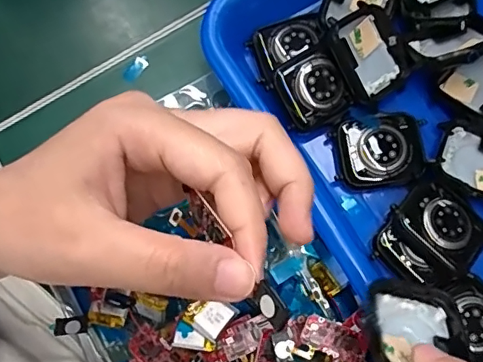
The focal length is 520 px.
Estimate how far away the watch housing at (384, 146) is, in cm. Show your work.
Opposite edges: (333, 152), (424, 152)
Physical span ≈ 4.4 cm
Apparent span = 424 - 333 = 91 px
Depth = focal length * physical span / apparent span = 520 * 4.4 / 91 = 25.1 cm
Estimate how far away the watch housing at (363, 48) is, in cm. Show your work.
Opposite edges: (349, 14), (388, 93)
Physical span ≈ 4.3 cm
Apparent span = sqrt((388 - 349)^2 + (93 - 14)^2) = 88 px
Depth = focal length * physical span / apparent span = 520 * 4.3 / 88 = 25.4 cm
